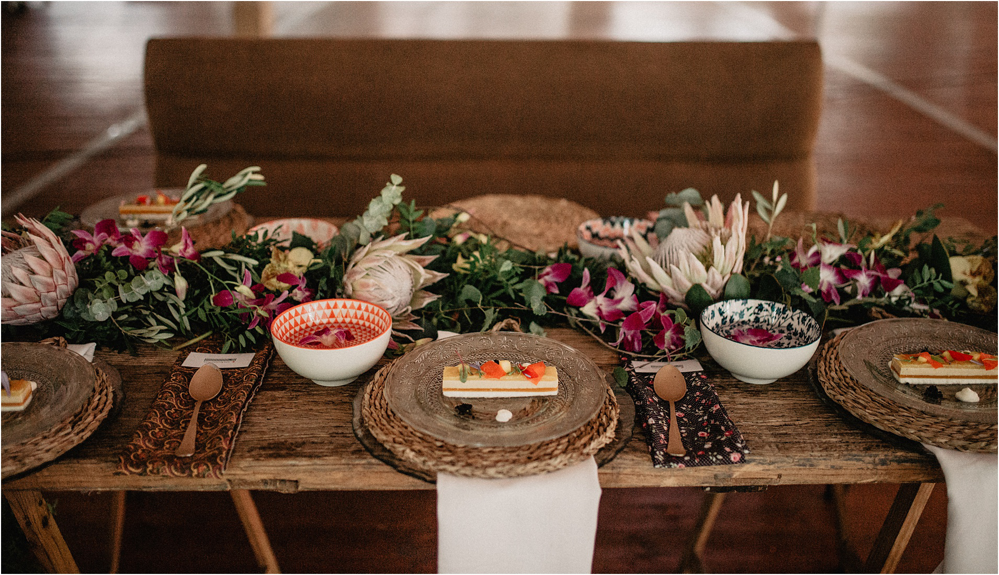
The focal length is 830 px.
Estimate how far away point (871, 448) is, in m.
1.079
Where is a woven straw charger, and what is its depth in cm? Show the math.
Location: (478, 428)
Edges: (356, 412), (619, 410)
Apparent size = sqrt((619 - 356)^2 + (412 - 410)^2) = 263 px
Real size ≈ 33.3 cm
Distance from the camera = focal length * real size / apparent size = 830 * 33.3 / 263 = 105.1 cm
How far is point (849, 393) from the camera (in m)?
1.142
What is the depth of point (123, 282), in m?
1.271
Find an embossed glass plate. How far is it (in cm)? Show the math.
Location: (480, 414)
Edges: (385, 390), (604, 392)
Apparent size = sqrt((604 - 385)^2 + (392 - 390)^2) = 219 px
Real size ≈ 28.8 cm
Distance from the camera = focal length * real size / apparent size = 830 * 28.8 / 219 = 109.2 cm
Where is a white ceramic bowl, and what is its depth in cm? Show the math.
Location: (338, 357)
Edges: (274, 343), (390, 334)
Apparent size = sqrt((390 - 274)^2 + (343 - 334)^2) = 116 px
Real size ≈ 16.8 cm
Distance from the camera = focal length * real size / apparent size = 830 * 16.8 / 116 = 120.2 cm
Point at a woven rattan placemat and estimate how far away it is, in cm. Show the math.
Location: (478, 458)
Edges: (355, 432), (614, 452)
Apparent size = sqrt((614 - 355)^2 + (452 - 432)^2) = 260 px
Real size ≈ 32.0 cm
Distance from the camera = focal length * real size / apparent size = 830 * 32.0 / 260 = 102.2 cm
